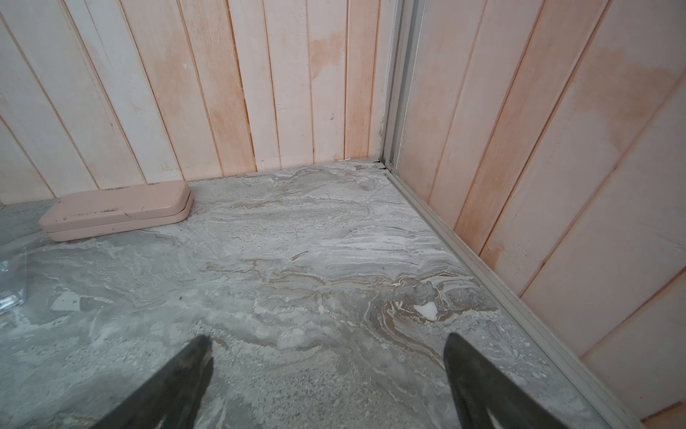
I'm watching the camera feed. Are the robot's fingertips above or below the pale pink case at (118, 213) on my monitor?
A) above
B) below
B
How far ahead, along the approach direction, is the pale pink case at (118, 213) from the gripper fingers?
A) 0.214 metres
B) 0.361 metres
A
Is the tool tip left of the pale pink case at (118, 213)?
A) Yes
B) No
B
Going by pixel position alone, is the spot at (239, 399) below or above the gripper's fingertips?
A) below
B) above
A
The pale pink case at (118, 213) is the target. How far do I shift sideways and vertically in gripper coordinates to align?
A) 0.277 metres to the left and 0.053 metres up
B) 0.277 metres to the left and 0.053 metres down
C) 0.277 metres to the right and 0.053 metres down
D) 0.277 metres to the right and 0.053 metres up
B
